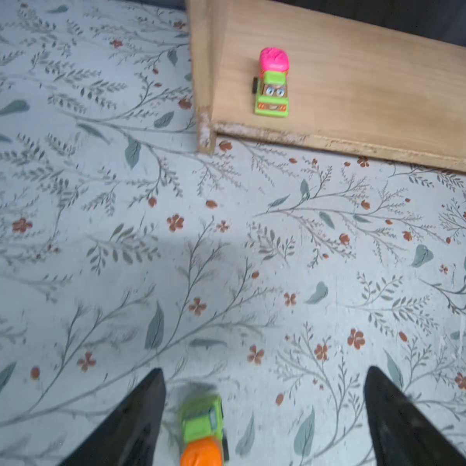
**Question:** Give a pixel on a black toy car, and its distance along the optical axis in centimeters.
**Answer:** not in view

